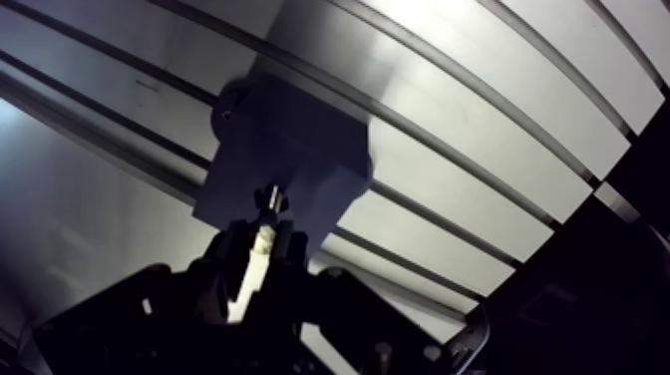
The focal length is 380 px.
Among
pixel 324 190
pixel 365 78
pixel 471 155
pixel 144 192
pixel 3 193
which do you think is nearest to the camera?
pixel 324 190

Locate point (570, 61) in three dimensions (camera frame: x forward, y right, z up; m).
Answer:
(0.206, 0.160, 0.091)

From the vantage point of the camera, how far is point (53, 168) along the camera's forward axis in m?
0.275

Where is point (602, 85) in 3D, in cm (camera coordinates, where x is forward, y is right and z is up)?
(21.1, 19.1, 7.9)

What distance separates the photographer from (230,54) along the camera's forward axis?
0.746ft

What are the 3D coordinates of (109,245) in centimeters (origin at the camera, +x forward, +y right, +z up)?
(32.0, -21.2, -4.6)

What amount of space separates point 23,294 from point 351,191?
1.662 feet

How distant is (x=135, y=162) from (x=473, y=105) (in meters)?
0.257

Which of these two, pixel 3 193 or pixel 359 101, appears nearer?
pixel 359 101

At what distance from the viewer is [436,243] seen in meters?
0.297

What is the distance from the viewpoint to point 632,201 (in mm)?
1287

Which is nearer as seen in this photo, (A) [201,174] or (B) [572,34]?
(B) [572,34]

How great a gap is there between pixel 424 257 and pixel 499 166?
0.324 feet

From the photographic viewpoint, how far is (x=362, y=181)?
7.47 inches

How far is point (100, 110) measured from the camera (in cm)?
25.8

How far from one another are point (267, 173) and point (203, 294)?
0.297 feet

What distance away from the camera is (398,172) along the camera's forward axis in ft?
0.870

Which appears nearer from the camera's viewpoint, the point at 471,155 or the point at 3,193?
the point at 471,155

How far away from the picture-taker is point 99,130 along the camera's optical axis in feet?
0.877

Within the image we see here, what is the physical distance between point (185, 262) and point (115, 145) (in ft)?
0.395

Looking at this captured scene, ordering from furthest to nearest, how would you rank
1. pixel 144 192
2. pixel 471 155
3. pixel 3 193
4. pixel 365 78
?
pixel 3 193, pixel 144 192, pixel 471 155, pixel 365 78

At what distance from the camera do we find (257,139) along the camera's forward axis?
18.2cm

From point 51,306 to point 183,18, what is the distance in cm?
42.7
